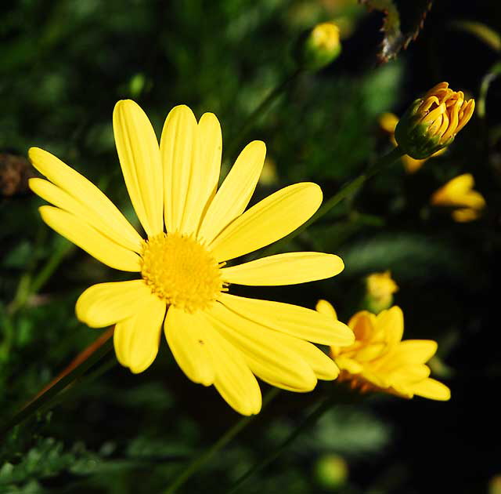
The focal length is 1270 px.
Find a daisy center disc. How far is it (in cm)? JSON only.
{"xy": [181, 271], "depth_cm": 20.7}
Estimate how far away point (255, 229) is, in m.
0.21
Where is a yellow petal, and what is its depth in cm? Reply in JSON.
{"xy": [139, 164], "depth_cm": 20.4}
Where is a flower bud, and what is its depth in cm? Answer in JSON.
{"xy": [433, 121], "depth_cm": 19.5}
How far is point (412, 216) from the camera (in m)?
0.26
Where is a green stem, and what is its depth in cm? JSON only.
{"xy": [339, 198], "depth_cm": 19.3}
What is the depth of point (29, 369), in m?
0.23
